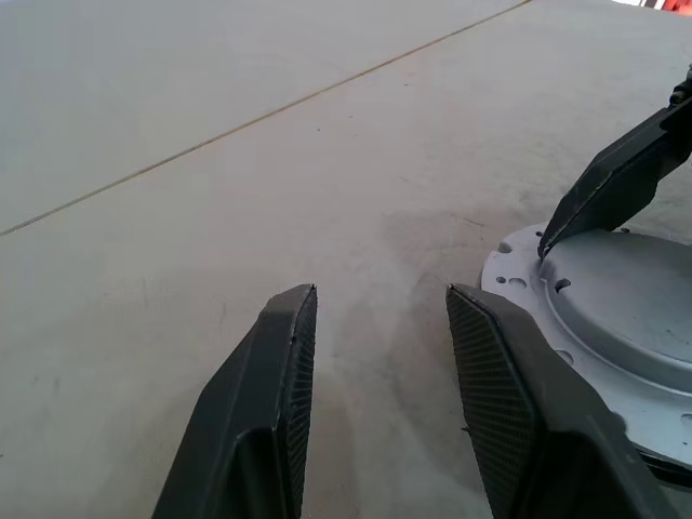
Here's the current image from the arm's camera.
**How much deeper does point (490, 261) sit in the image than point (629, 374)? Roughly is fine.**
0.04 m

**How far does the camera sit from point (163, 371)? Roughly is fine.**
0.14 m

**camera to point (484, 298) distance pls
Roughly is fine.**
0.09 m

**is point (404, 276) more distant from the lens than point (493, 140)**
No

